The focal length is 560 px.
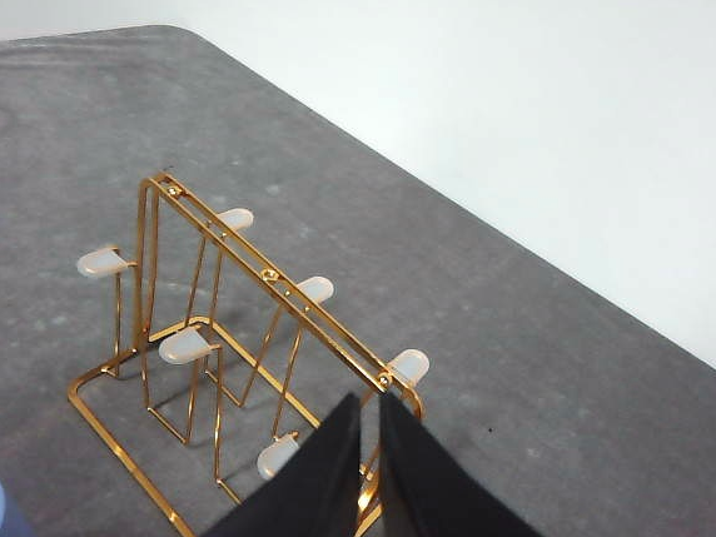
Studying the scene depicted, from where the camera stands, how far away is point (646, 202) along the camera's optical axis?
0.634 m

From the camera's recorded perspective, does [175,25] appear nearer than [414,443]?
No

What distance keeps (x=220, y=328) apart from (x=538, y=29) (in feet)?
1.570

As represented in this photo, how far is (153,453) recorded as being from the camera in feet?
1.339

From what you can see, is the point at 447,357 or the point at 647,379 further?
the point at 647,379

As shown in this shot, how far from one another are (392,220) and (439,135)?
15.0cm

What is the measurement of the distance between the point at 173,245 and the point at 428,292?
272mm

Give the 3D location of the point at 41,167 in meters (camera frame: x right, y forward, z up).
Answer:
(-0.334, 0.609, 0.107)

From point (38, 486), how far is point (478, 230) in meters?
0.552

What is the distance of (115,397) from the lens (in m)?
0.434

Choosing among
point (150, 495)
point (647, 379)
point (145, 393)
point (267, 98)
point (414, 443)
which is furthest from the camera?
point (267, 98)

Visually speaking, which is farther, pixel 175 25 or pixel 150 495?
pixel 175 25

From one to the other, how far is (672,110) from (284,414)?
49.7 cm

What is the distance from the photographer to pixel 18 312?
0.468 metres

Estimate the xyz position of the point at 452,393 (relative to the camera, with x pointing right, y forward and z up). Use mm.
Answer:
(88, 520, -116)

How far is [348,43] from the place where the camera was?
0.798 metres

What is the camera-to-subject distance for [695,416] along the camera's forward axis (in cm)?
57.9

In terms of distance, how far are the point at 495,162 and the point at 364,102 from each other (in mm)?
215

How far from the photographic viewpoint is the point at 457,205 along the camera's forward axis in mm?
773

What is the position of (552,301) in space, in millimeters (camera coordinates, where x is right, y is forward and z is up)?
(230, 664, -39)

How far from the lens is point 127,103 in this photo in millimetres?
745

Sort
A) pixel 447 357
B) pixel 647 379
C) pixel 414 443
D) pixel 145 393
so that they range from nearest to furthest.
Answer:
pixel 414 443
pixel 145 393
pixel 447 357
pixel 647 379

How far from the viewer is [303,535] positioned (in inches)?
2.81
